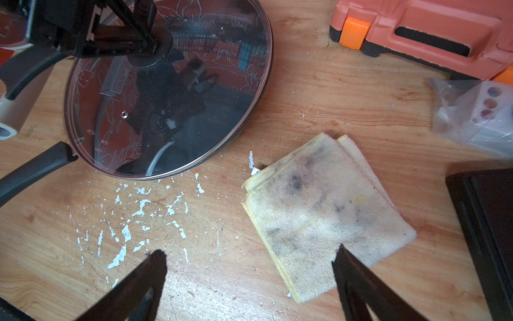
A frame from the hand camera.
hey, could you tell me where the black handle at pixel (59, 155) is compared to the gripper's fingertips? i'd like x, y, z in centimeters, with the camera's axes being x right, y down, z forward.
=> [-30.1, -5.2, 18.7]
